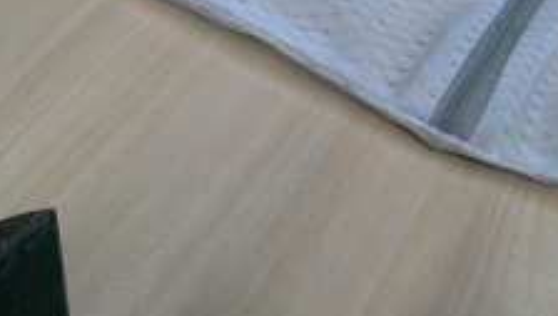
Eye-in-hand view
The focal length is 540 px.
[request] If you measured from the camera, would the point at [208, 98] or the point at [100, 245] be closer? Tell me briefly.
[reply] The point at [100, 245] is closer to the camera.
[request] Estimate depth: the point at [1, 78]. Tell me briefly.
[reply] Maybe 0.160 m.
[request] Depth-wise, the point at [217, 314] or the point at [270, 103]: which comes first? Tell me briefly.
[reply] The point at [217, 314] is nearer.
[request] Looking at this photo, what's the depth of the point at [312, 252]? Tell me briefly.
[reply] The point at [312, 252] sits about 0.135 m away.
[request] what's the real distance the point at [270, 103] to the point at [100, 245]
Tell me briefly.
[reply] About 0.063 m.
[request] How far apart are the point at [208, 98] and the point at [1, 78] in real space, point to point? Tell me briefly.
[reply] Around 0.061 m, point to point.
[request] The point at [397, 294] closer than 0.3 m to the lens? Yes or no?
[reply] yes
[request] I need the actual distance from the point at [312, 252] to the point at [397, 294], not the on-screen one. Tell me briefly.
[reply] Estimated: 0.023 m.
